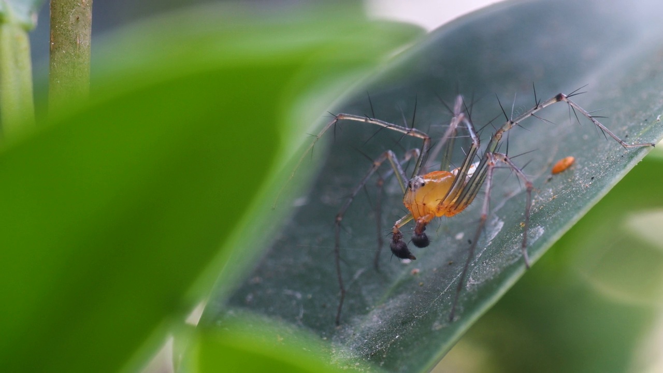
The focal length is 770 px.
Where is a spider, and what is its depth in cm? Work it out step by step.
Position in the image: (449, 184)
Edge pixels: (335, 237), (589, 112)
Size in pixels = √((589 − 335)² + (237 − 112)²) = 283 px
Physical size ≈ 1.1 cm
Distance = focal length × physical size ÷ size in pixels = 770 × 1.1 ÷ 283 = 3.0 cm
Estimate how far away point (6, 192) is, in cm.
1.6
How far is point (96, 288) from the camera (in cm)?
1.8
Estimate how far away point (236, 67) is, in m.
0.016
